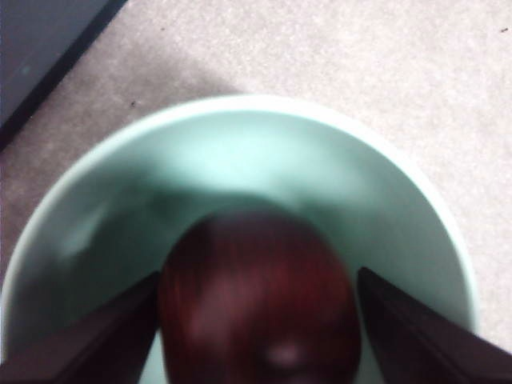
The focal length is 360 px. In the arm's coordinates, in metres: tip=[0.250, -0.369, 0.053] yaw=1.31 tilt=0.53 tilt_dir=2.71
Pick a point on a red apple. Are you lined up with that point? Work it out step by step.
Red apple: at (257, 307)
Going straight down, the gripper lands at: (265, 279)
Offset right in the picture ≈ -0.006 m
Offset up in the picture ≈ -0.003 m
Picture right, in the arm's axes = (cos(yaw), sin(yaw)) = (cos(1.31), sin(1.31)) = (0.258, 0.966)
Picture up, in the arm's axes = (-sin(yaw), cos(yaw)) = (-0.966, 0.258)
Move = offset right × picture right + offset up × picture up = -0.006 × (0.258, 0.966) + (-0.003) × (-0.966, 0.258) = (0.001, -0.007) m
Goal = tip + move = (0.250, -0.369) + (0.001, -0.007) = (0.251, -0.376) m
Length of the move = √(0.001² + (-0.007)²) = 0.007 m
Lined up (within 0.02 m)? 0.007 < 0.02, so yes
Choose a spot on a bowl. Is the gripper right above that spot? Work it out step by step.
Bowl: at (196, 159)
Going straight down, the gripper lands at: (265, 279)
Offset right in the picture ≈ -0.024 m
Offset up in the picture ≈ 0.042 m
Picture right, in the arm's axes = (cos(yaw), sin(yaw)) = (cos(1.31), sin(1.31)) = (0.258, 0.966)
Picture up, in the arm's axes = (-sin(yaw), cos(yaw)) = (-0.966, 0.258)
Move = offset right × picture right + offset up × picture up = -0.024 × (0.258, 0.966) + 0.042 × (-0.966, 0.258) = (-0.047, -0.012) m
Goal = tip + move = (0.250, -0.369) + (-0.047, -0.012) = (0.203, -0.381) m
Length of the move = √((-0.047)² + (-0.012)²) = 0.049 m
Lined up (within 0.02 m)? 0.049 ≥ 0.02, so no
